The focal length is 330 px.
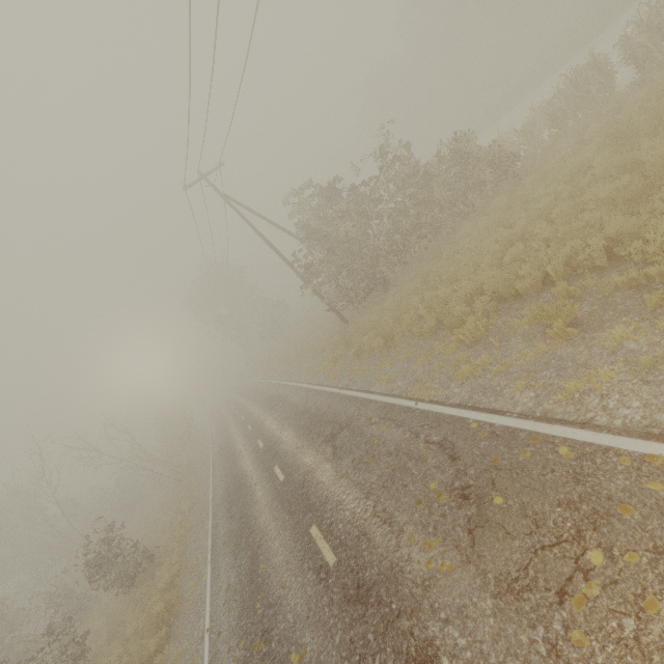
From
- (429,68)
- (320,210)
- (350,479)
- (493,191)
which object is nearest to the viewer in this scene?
(350,479)

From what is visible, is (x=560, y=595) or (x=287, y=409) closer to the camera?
(x=560, y=595)

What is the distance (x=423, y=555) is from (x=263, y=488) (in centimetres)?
822

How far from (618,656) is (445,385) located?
534 centimetres

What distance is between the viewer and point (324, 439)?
10609mm

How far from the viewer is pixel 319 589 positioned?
19.7 feet

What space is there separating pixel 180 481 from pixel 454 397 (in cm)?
2700

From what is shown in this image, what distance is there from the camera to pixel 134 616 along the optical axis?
12.9 m

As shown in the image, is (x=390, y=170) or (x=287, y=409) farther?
(x=287, y=409)

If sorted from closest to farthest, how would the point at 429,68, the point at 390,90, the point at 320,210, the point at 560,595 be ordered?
the point at 560,595, the point at 320,210, the point at 429,68, the point at 390,90

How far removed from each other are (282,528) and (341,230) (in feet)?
45.4

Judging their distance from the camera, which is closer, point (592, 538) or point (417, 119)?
point (592, 538)

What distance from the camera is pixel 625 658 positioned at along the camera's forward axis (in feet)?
8.93

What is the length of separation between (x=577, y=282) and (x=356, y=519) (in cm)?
661

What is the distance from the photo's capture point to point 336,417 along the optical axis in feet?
36.6

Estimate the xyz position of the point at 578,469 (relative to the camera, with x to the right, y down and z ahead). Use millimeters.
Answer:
(3033, 1692, 4086)

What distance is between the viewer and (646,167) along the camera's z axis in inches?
290

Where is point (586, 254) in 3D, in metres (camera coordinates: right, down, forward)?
(5.17, -1.57, 6.74)

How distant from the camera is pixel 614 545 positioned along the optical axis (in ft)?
10.8

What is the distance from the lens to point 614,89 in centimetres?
1284

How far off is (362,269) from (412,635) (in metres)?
16.2
